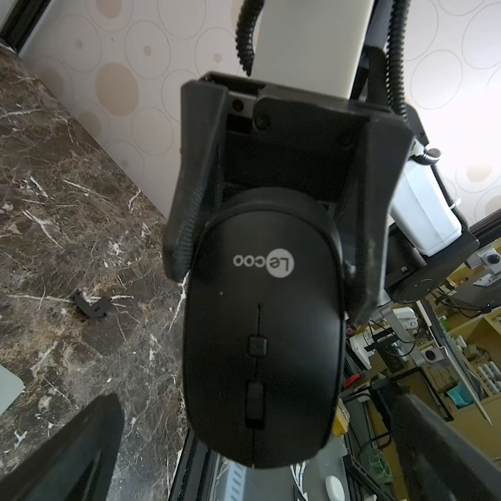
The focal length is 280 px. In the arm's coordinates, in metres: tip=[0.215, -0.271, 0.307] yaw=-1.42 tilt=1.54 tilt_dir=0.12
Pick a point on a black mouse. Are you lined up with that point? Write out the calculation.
Black mouse: pixel (262, 346)
Going straight down, the gripper lands at: (255, 409)
Gap right in the picture ≈ -0.012 m (measured parallel to the ground, though from here the point appears right of the landing spot)
Gap up in the picture ≈ 0.009 m
Picture right, in the arm's axes = (cos(yaw), sin(yaw)) = (cos(-1.42), sin(-1.42)) = (0.150, -0.989)
Picture up, in the arm's axes = (-sin(yaw), cos(yaw)) = (0.989, 0.150)
Move = gap right · picture right + gap up · picture up = -0.012 · (0.150, -0.989) + 0.009 · (0.989, 0.150) = (0.007, 0.013) m
New position = tip + move = (0.215, -0.271) + (0.007, 0.013) = (0.222, -0.258) m
Distance to move = √(0.007² + 0.013²) = 0.015 m
Lined up (within 0.02 m)? 0.015 < 0.02, so yes
